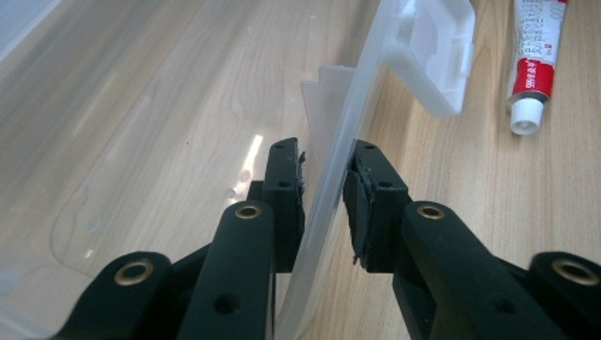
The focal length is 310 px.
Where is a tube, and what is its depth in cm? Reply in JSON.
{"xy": [525, 80], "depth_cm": 17.8}
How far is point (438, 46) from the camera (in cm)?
14.2
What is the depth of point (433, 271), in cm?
6.0
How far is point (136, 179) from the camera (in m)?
0.202
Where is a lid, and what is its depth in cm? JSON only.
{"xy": [526, 108], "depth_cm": 17.2}
